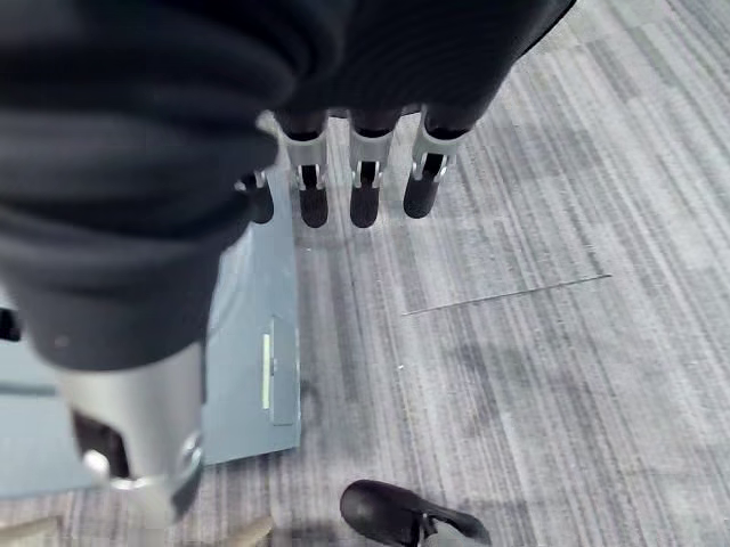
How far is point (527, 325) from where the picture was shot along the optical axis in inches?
19.40

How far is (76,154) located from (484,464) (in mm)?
508

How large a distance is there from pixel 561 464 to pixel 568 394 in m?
0.08

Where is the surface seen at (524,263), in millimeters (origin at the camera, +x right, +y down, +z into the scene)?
(243, -45, 521)

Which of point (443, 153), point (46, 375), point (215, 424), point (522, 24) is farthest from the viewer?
point (215, 424)

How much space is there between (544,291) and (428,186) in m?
0.42

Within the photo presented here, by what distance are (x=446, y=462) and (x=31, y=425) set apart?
424 mm

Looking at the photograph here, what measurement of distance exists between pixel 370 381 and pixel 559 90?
1.947 feet

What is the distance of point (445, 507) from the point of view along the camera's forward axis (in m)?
0.44

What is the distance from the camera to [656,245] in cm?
49.7

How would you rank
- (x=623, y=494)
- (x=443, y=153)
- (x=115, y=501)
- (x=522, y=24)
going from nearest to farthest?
(x=522, y=24) → (x=443, y=153) → (x=623, y=494) → (x=115, y=501)

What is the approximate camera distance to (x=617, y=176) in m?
0.54

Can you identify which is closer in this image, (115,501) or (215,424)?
(215,424)

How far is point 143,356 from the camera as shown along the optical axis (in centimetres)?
7.3

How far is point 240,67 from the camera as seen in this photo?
55 mm

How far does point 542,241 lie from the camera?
52.7 cm

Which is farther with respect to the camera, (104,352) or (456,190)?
(456,190)

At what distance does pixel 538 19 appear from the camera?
6.5 cm

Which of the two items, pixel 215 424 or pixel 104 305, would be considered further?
pixel 215 424

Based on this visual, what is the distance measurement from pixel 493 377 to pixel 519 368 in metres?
0.04

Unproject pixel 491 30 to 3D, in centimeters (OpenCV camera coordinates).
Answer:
(2.4, -4.8, 6.4)

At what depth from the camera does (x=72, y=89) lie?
4.8 cm

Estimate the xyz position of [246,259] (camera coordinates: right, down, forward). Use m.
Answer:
(-0.128, -0.041, 0.415)
